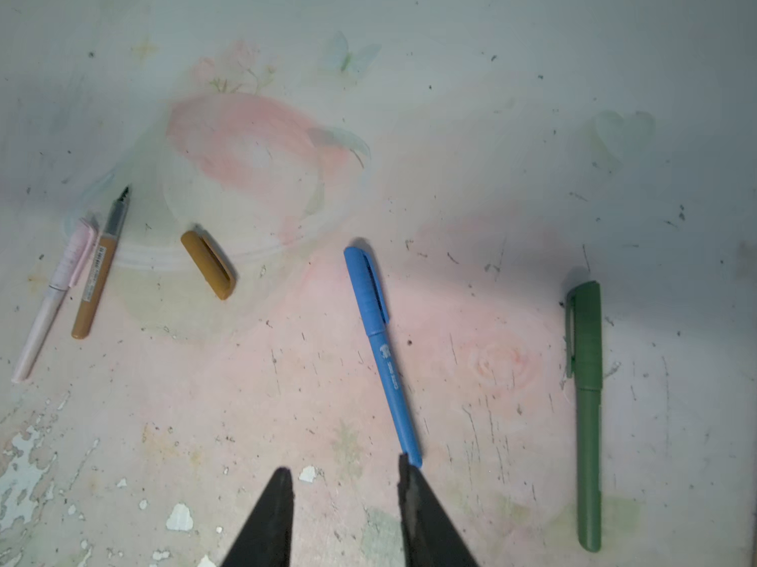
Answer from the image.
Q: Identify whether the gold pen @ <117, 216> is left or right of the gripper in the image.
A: left
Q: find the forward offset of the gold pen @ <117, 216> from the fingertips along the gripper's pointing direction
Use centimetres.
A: 22.1 centimetres
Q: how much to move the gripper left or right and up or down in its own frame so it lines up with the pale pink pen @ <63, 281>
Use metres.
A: left by 0.229 metres, down by 0.033 metres
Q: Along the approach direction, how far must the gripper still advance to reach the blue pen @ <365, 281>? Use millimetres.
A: 145 millimetres
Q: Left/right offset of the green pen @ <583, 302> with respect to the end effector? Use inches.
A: right by 5.6 inches
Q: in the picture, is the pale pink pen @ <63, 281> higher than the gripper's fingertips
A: yes
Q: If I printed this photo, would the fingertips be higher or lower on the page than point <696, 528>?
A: higher
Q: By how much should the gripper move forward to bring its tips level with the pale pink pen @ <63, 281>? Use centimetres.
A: 19.6 centimetres
